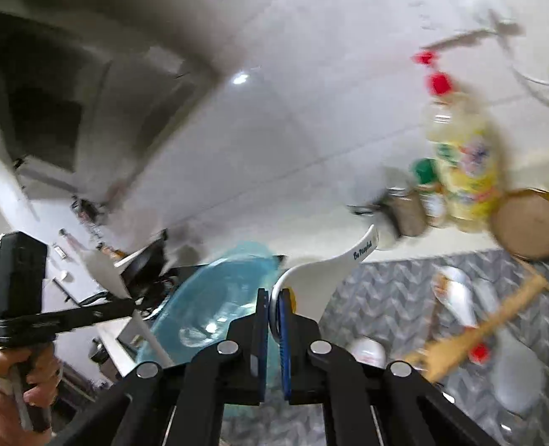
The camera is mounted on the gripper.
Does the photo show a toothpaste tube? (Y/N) N.
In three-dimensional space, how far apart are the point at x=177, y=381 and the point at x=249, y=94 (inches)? About 19 in.
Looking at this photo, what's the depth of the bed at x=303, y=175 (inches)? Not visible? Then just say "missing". missing
